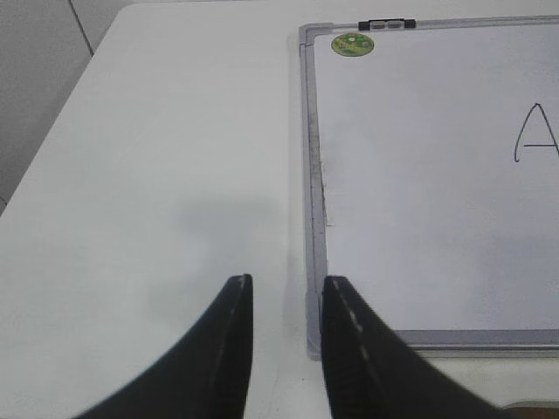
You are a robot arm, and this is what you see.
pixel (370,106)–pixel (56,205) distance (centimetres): 34.3
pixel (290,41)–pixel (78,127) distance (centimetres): 28.6
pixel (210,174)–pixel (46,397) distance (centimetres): 22.9
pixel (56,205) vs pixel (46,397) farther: pixel (56,205)
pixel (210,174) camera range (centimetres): 43.5
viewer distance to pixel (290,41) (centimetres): 57.3
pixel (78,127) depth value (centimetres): 49.3
